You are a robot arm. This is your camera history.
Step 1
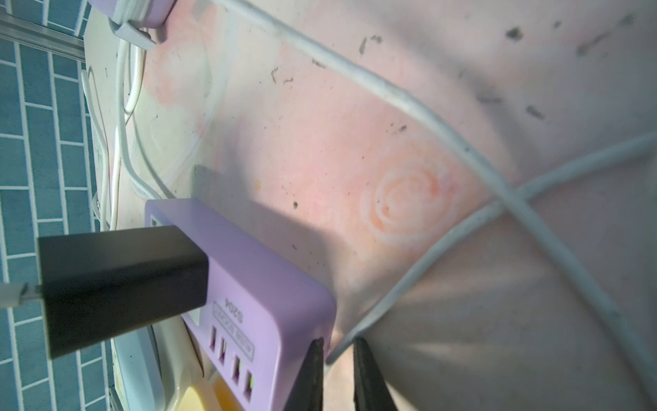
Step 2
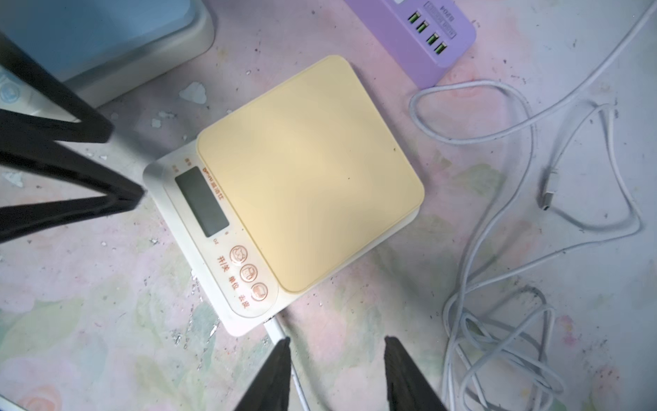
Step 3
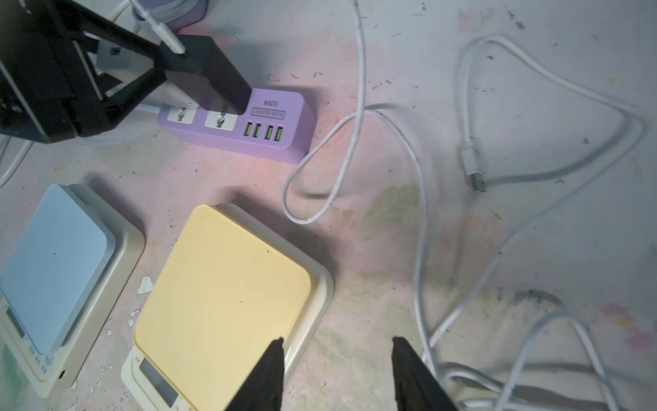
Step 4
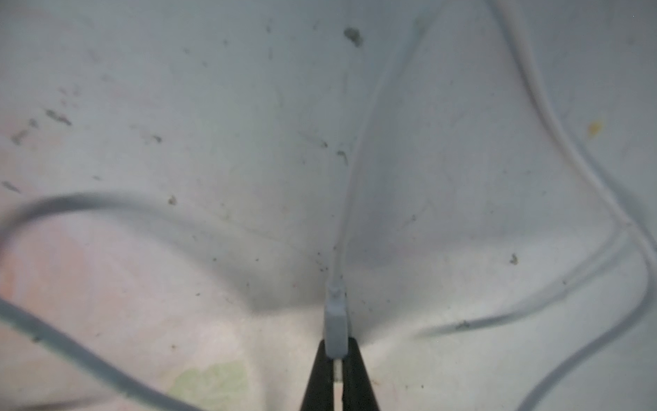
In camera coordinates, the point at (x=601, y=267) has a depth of 9.3 cm.
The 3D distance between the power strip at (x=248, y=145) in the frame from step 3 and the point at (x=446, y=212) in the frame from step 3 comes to 17.5 cm.
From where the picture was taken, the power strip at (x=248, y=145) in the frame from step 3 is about 21.5 cm away.
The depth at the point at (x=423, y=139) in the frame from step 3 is 19.7 cm.
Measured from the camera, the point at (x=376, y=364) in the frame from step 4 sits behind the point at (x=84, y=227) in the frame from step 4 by 2.5 cm.
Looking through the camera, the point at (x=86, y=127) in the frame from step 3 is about 17.2 cm away.
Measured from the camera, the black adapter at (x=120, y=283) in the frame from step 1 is 8.5 cm away.
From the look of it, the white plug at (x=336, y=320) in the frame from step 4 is 8.8 cm from the camera.
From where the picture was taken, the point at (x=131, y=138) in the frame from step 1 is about 30.2 cm away.
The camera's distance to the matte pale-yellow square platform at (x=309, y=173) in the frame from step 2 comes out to 17.0 cm.
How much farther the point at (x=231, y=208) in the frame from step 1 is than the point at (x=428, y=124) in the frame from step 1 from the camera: 7.9 cm.
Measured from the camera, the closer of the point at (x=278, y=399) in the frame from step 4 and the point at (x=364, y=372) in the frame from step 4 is the point at (x=364, y=372) in the frame from step 4.
